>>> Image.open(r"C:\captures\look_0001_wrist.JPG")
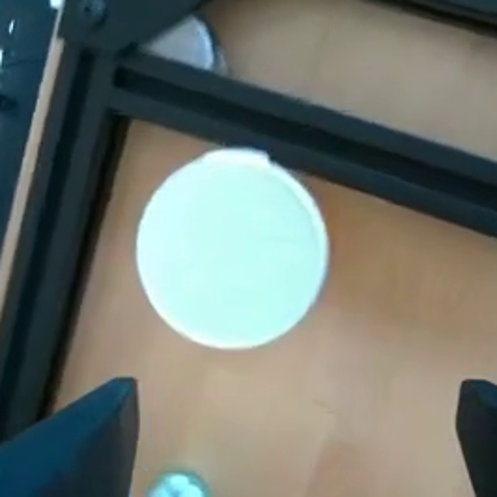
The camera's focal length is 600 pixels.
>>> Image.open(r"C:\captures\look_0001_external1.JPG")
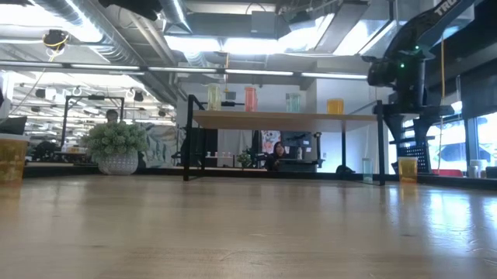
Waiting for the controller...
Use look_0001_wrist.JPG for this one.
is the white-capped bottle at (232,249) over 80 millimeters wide No.
